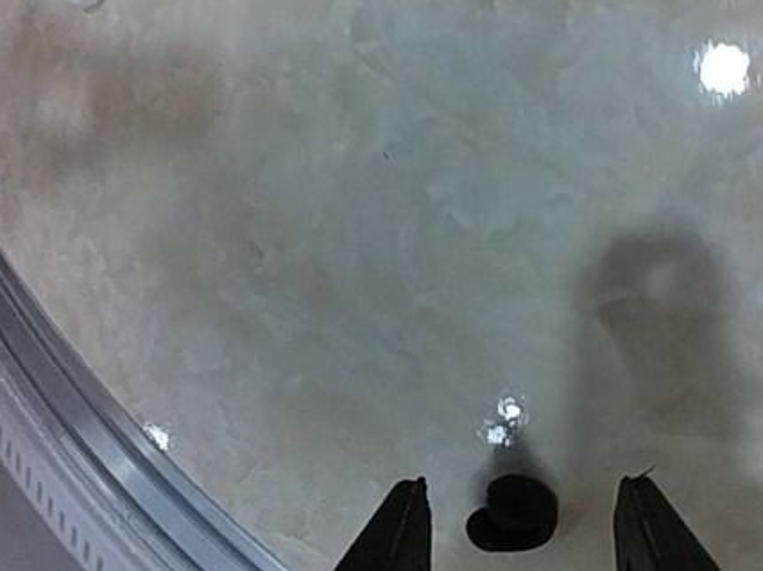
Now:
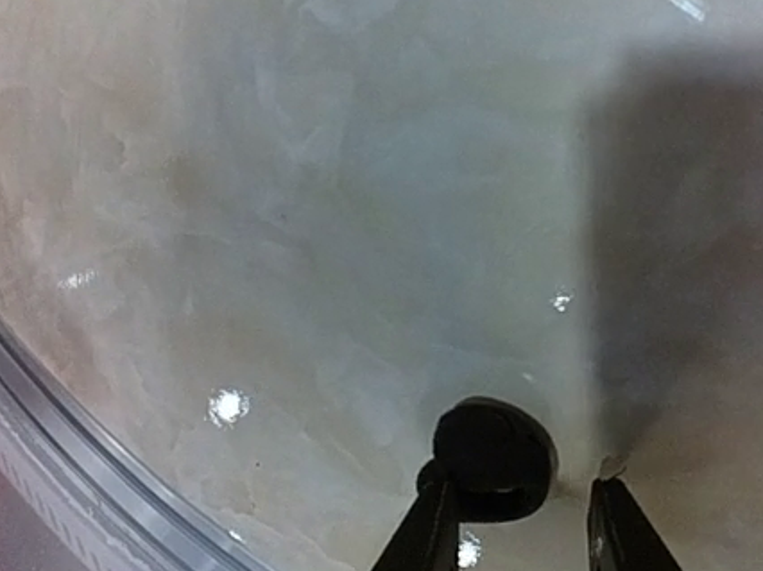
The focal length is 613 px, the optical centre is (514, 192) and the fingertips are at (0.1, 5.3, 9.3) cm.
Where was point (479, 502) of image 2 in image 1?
[505, 535]
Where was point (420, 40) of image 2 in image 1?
[523, 251]
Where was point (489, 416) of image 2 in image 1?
[522, 482]
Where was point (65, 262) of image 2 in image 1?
[171, 320]
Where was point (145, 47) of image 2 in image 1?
[301, 191]
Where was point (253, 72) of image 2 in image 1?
[396, 237]
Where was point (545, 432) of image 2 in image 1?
[556, 497]
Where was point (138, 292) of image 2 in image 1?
[247, 361]
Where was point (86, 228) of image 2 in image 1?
[206, 303]
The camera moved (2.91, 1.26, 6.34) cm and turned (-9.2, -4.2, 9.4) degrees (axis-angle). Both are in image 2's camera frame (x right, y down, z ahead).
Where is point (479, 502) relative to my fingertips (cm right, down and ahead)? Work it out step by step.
Same point in image 1: (505, 535)
Lens distortion: too large to triangulate
Depth ~ 10.1 cm
Right of the camera ~ -0.6 cm
Down from the camera ~ 5.6 cm
From the fingertips = (right, down, depth) - fingertips = (-0.6, 5.6, 10.1) - (0.1, 5.3, 9.3) = (-0.7, 0.3, 0.8) cm
Would the fingertips close on that exact spot? maybe
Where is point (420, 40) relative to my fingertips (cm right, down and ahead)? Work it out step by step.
Same point in image 1: (523, 251)
Lens distortion: small
Without the rotation = (523, 251) rotated by (9.2, 4.2, -9.4) degrees = (569, 147)
Disparity in x = 569 - 420 = 149 px
Pixels from centre = 569 - 514 = 55 px
Depth = (focal length * move right - pixels from centre * move ahead) / disparity = (613 * 2.91 - 55 * 6.34) / 149 = (1783.83 - 348.7) / 149 = 1435.13 / 149 = 9.6 cm
Right of the camera = (x - centre x) * depth / focal length = (420 - 514) * 9.6 / 613 = -1.5 cm
Down from the camera = (y - centre y) * depth / focal length = (40 - 192) * 9.6 / 613 = -2.4 cm
From the fingertips = (right, down, depth) - fingertips = (-1.5, -2.4, 9.6) - (0.1, 5.3, 9.3) = (-1.6, -7.7, 0.3) cm
Would the fingertips close on that exact spot? no
